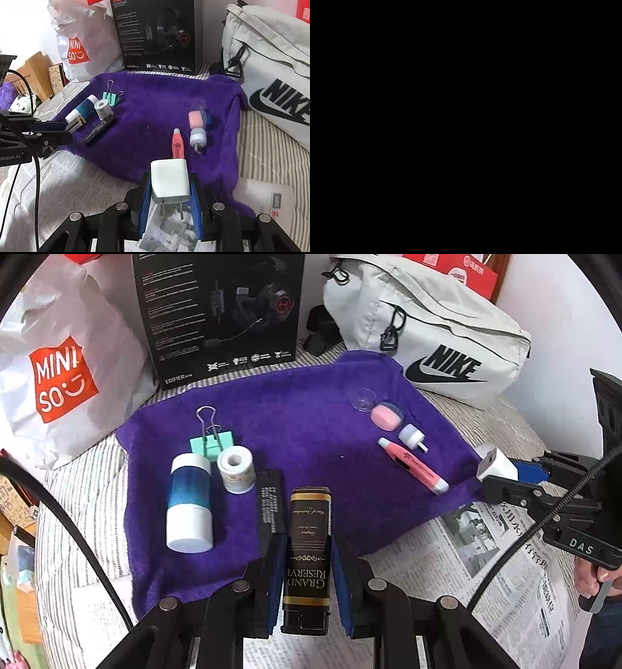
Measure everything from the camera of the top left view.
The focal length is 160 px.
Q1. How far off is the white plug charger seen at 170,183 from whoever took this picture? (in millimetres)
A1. It's 101 millimetres away.

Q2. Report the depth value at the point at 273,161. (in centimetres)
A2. Roughly 17.7 centimetres.

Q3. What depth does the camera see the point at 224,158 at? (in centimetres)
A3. I'd say 16.8 centimetres.

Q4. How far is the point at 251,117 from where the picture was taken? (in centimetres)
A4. The camera is 24.4 centimetres from the point at 251,117.

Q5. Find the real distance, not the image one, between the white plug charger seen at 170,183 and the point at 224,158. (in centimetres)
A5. That's roughly 9.8 centimetres.

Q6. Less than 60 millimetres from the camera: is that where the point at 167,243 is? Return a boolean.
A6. false

